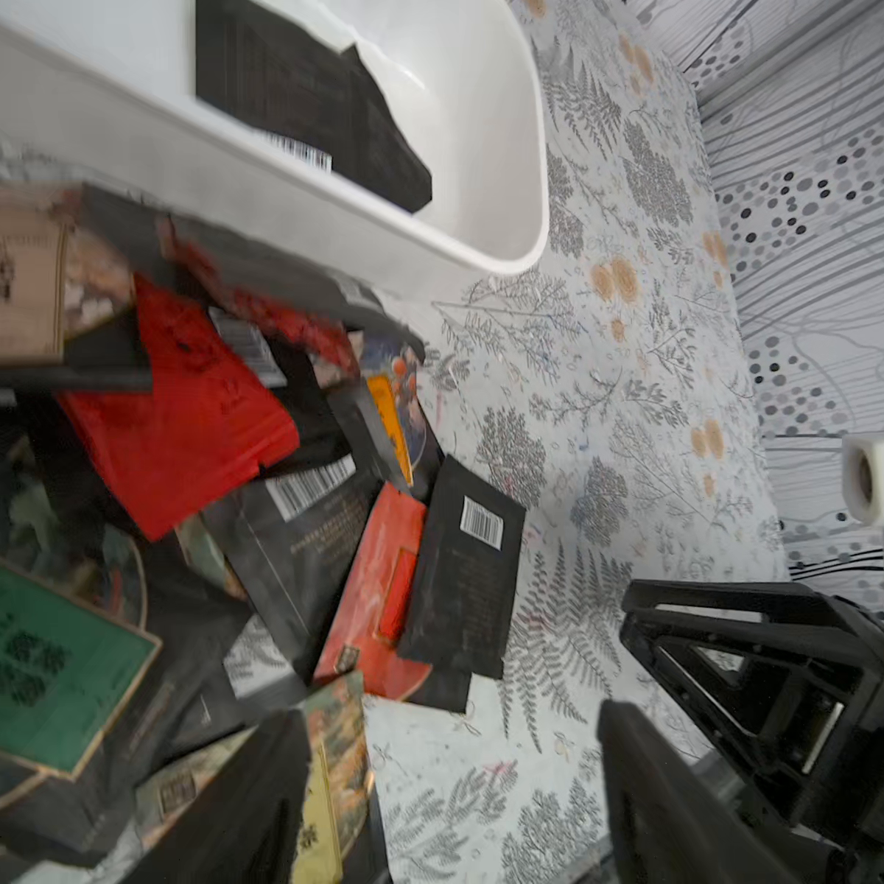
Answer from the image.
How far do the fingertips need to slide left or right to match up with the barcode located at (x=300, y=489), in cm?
5.4 to the left
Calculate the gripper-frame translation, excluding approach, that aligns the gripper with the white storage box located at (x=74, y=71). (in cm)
9.7 to the left, then 11.1 up
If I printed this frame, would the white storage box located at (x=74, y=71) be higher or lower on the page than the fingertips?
higher
